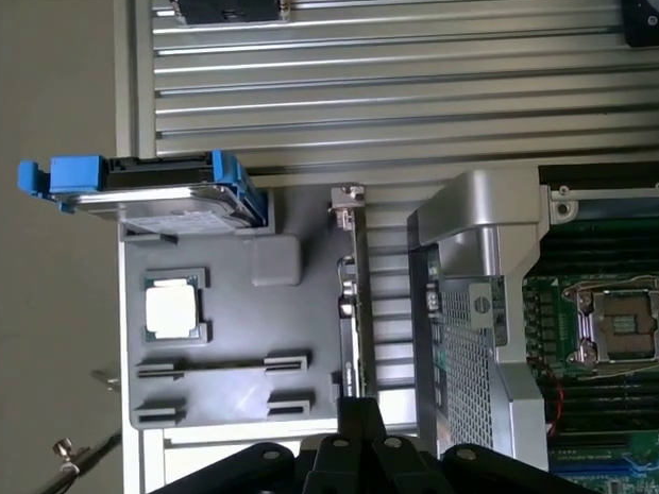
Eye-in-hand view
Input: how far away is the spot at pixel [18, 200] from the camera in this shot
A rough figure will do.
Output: I'd say 128 cm.
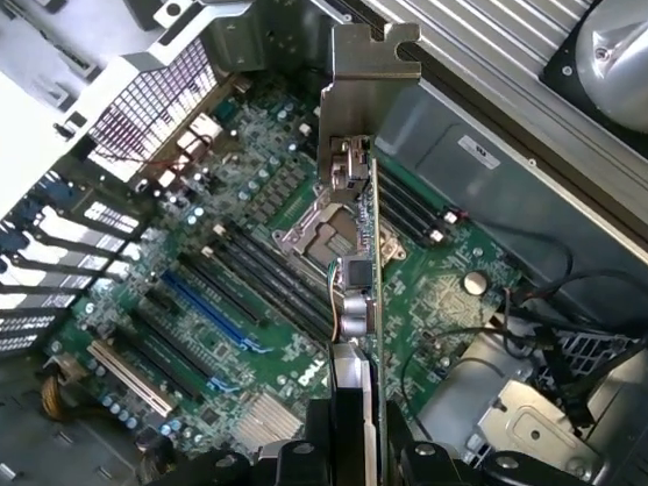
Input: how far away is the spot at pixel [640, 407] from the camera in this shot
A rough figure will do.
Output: I'd say 31 cm.
